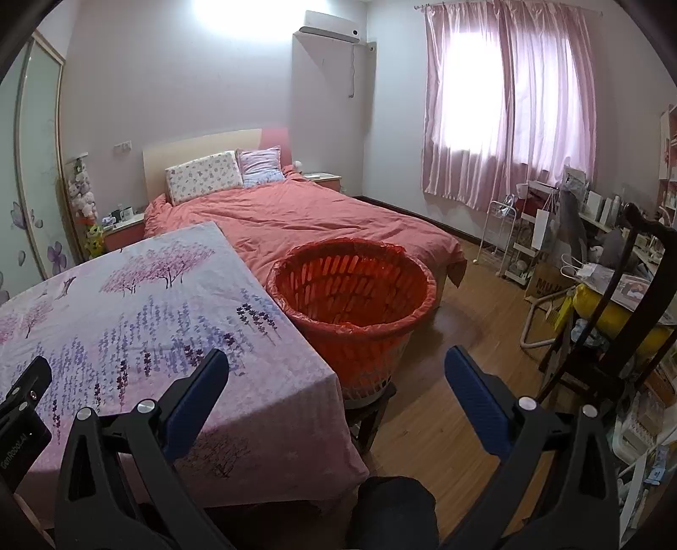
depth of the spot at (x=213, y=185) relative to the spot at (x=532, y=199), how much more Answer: 0.52 meters
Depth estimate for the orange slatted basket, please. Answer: 0.57 meters
